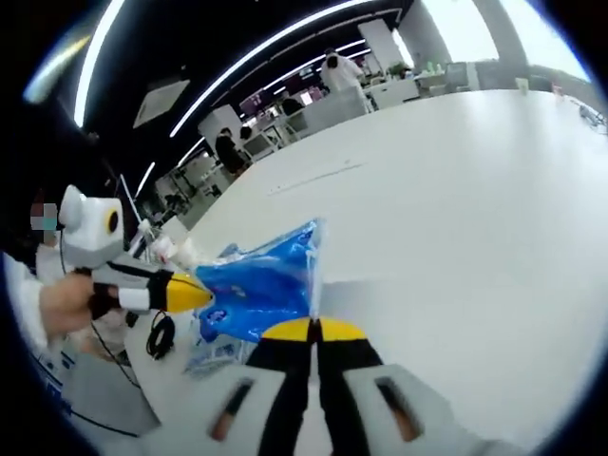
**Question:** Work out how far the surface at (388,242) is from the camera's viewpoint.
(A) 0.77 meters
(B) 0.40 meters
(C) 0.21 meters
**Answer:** (C)

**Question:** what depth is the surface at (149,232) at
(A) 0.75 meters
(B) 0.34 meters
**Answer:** (B)

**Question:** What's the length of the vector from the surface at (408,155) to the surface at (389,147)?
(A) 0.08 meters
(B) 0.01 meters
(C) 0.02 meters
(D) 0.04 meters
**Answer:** (A)

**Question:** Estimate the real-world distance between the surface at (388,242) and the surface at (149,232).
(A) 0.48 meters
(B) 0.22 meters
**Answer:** (A)

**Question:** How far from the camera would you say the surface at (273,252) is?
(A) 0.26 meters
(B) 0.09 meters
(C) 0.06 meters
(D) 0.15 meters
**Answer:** (D)

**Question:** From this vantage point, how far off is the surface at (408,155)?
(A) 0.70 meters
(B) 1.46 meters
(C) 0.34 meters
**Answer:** (C)

